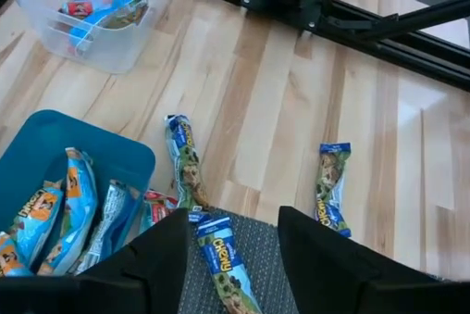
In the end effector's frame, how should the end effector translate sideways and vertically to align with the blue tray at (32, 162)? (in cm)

18.7 cm left; 4.0 cm down

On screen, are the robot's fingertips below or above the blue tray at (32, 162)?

below

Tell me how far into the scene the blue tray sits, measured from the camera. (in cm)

29.8 cm

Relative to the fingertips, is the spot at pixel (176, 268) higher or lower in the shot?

lower

